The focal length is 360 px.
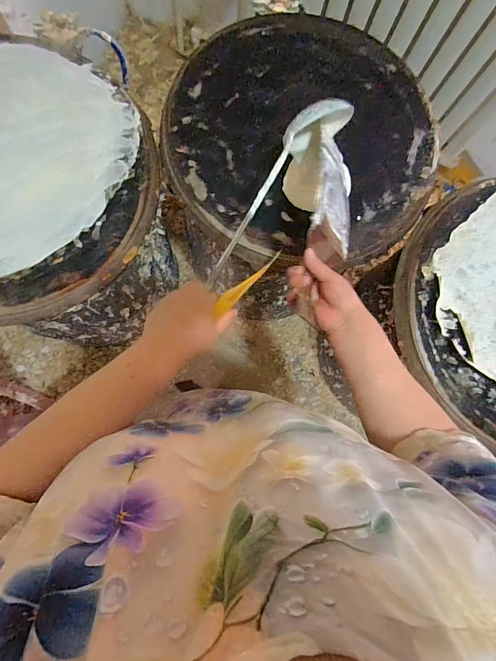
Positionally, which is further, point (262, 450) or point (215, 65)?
point (215, 65)

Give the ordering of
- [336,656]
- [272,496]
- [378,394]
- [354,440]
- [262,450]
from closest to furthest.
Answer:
[336,656] → [272,496] → [262,450] → [354,440] → [378,394]

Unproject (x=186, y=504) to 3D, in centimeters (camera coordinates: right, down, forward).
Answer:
(-4.0, 11.2, 23.1)

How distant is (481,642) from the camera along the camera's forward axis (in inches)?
6.07

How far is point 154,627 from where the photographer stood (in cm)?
16.2

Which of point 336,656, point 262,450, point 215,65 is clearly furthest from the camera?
point 215,65

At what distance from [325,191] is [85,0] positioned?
135.4 centimetres

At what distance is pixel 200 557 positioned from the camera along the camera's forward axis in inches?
7.80

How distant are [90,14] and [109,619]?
1.742m

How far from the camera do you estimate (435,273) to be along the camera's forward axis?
691 millimetres

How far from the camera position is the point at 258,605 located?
171mm

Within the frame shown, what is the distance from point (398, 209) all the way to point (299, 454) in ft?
2.132

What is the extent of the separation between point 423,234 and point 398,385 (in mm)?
422

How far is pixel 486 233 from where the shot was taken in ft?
2.364

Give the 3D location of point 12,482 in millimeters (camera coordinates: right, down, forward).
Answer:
(-208, 135, 317)

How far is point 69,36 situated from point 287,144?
65.0 cm

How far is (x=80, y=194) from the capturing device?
2.252 ft

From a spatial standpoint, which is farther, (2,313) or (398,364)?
(2,313)

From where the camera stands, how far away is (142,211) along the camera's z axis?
0.699 m

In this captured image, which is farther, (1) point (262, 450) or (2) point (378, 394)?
(2) point (378, 394)

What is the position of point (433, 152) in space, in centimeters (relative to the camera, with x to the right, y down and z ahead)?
(39.4, -37.8, 76.0)

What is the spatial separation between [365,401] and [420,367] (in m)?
0.293

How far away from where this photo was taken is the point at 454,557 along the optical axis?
0.187m
